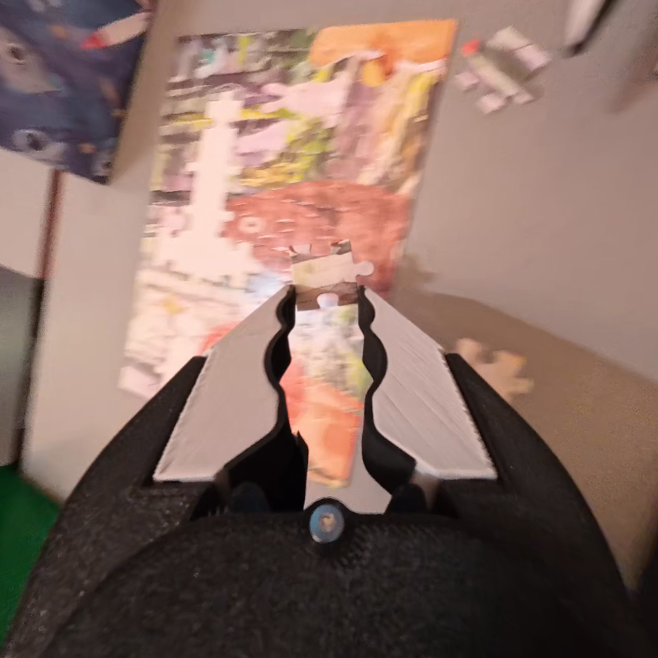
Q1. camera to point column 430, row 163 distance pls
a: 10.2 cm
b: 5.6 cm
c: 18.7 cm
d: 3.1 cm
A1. c

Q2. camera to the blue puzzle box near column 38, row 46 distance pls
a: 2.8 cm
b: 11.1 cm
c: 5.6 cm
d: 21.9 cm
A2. d

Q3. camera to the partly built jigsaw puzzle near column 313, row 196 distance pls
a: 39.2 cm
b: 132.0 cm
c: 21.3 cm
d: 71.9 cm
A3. c

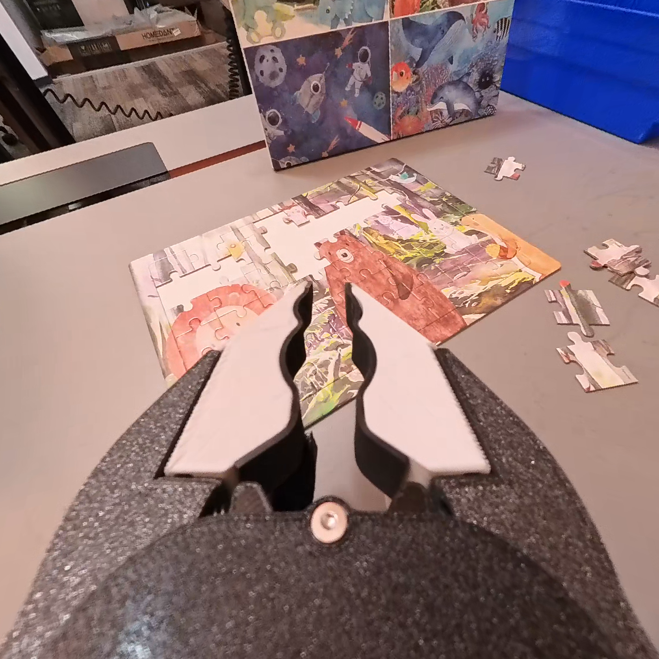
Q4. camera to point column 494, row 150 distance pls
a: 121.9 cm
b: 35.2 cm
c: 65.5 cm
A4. b

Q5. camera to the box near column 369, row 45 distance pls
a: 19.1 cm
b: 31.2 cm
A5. b

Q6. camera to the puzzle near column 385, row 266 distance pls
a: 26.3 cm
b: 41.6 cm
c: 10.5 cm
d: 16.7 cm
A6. a

